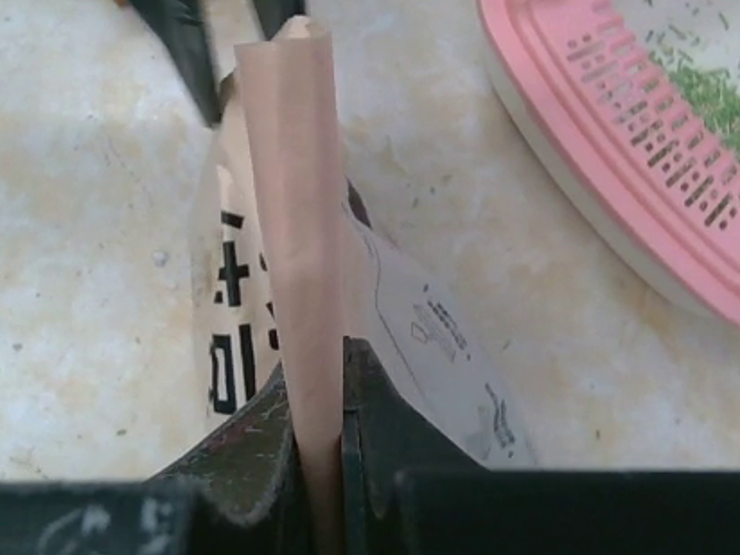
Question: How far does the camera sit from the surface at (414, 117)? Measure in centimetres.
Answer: 44 centimetres

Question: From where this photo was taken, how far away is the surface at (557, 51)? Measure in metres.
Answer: 0.35 metres

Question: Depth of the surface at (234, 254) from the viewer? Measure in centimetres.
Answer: 18 centimetres

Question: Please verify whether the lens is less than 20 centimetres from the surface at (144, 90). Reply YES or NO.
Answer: NO

